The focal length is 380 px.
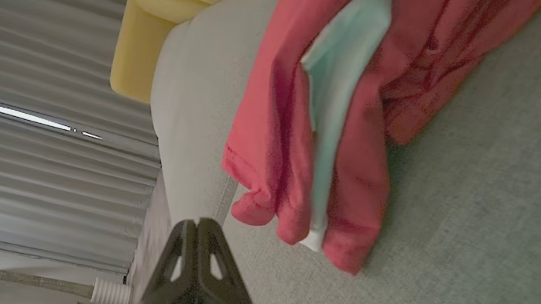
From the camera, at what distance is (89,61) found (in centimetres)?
329.7

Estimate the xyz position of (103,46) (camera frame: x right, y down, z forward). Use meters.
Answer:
(-1.476, -0.948, 3.305)

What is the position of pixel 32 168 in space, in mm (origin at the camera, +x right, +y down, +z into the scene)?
(-2290, 131, 3359)

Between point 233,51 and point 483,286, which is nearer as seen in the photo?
point 483,286

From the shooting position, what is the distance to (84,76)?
3318 mm

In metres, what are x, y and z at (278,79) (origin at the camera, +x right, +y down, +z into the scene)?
(0.003, -0.031, 0.175)

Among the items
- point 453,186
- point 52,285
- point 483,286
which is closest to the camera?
point 483,286

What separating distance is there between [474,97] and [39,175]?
398.2 cm

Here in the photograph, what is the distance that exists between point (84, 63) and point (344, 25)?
3.63 metres

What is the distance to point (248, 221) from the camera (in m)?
0.20

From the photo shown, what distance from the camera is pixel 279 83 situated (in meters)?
0.18

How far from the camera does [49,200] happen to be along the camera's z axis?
3.48 m

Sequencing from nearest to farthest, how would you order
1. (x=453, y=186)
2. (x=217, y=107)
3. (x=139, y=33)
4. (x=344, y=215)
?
(x=453, y=186)
(x=344, y=215)
(x=217, y=107)
(x=139, y=33)

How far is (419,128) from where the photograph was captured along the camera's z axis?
189mm

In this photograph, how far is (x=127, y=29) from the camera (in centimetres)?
254.3

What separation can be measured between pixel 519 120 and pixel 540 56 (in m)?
0.02

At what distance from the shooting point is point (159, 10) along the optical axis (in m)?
2.11

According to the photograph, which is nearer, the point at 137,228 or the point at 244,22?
the point at 244,22

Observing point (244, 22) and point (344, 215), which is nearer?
point (344, 215)

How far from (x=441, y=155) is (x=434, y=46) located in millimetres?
45

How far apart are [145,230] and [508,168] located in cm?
377.3

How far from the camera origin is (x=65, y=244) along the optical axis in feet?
11.91

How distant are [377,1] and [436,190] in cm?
8.1
